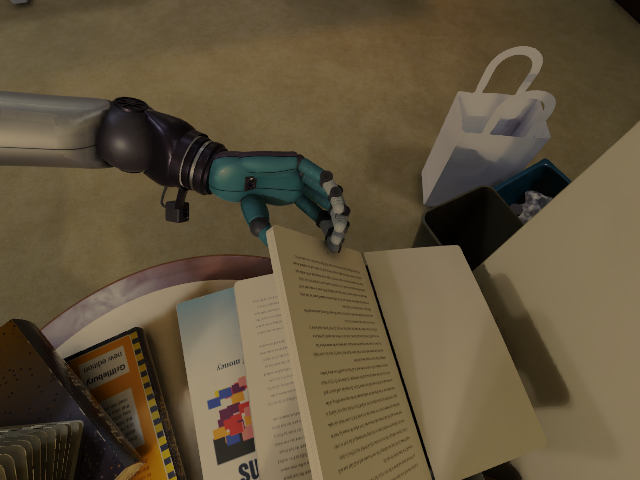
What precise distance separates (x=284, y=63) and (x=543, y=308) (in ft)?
4.319

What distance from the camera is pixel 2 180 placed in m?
1.140

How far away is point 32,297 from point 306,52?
1.260 m

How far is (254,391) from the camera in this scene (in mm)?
387

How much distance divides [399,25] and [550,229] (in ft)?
4.788

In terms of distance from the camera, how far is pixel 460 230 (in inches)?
35.79

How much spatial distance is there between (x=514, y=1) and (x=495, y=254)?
1704 millimetres

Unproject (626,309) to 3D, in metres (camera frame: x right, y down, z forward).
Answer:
(0.283, 0.064, 0.330)

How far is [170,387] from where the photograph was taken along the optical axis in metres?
0.450

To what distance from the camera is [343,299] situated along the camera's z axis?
373mm

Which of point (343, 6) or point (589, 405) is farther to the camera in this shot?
point (343, 6)

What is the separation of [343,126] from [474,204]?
618 mm

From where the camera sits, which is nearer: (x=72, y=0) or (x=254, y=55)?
(x=254, y=55)

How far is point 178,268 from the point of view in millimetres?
521

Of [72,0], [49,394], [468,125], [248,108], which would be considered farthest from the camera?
[72,0]

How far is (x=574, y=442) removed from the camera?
0.438 m

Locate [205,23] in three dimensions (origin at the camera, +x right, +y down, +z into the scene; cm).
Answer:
(-48.5, -91.7, 151.3)

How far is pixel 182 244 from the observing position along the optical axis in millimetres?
1053

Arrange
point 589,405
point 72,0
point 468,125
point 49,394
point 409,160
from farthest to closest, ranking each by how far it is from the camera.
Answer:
point 72,0 > point 409,160 > point 468,125 > point 589,405 > point 49,394

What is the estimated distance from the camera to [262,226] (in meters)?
0.374

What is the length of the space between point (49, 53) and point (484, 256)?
1745 millimetres

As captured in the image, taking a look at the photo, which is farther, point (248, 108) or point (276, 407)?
point (248, 108)

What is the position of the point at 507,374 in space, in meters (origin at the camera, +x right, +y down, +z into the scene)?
(0.227, 0.163, 0.433)
